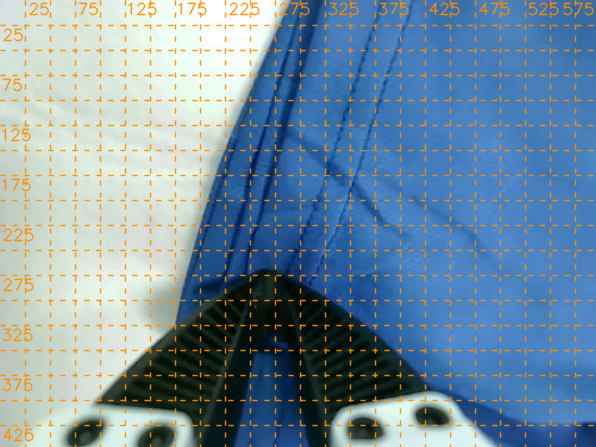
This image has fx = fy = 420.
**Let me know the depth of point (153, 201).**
About 11.3 centimetres

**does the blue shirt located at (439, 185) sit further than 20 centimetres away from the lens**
No

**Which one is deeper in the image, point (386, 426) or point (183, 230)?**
Point (183, 230)

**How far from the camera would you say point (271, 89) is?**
About 10.4 centimetres

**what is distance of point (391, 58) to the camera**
About 10.3 centimetres

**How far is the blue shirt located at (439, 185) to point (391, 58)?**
About 3.6 centimetres

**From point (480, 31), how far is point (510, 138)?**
About 2.8 centimetres

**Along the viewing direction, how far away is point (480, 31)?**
About 10.3 centimetres

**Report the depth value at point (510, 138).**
About 11.2 centimetres

